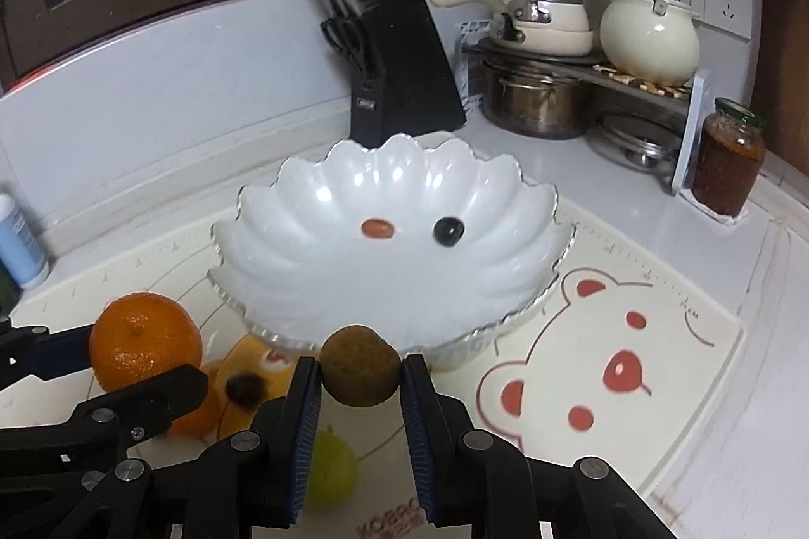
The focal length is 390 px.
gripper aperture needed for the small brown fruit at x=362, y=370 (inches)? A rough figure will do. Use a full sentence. Side to side, the width of the small brown fruit at x=362, y=370 is about 1 in.
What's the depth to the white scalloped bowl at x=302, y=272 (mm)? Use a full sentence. Seen from the camera, the white scalloped bowl at x=302, y=272 lies at a depth of 346 mm.
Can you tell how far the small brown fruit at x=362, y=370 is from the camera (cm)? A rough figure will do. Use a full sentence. The camera is separated from the small brown fruit at x=362, y=370 by 11 cm.
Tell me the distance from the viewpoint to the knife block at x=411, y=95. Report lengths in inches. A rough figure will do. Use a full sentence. The knife block at x=411, y=95 appears at a camera distance of 20 in.
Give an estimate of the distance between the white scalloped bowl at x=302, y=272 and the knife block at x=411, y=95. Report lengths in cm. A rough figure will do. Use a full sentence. In the real scene, the white scalloped bowl at x=302, y=272 and the knife block at x=411, y=95 are separated by 31 cm, point to point.
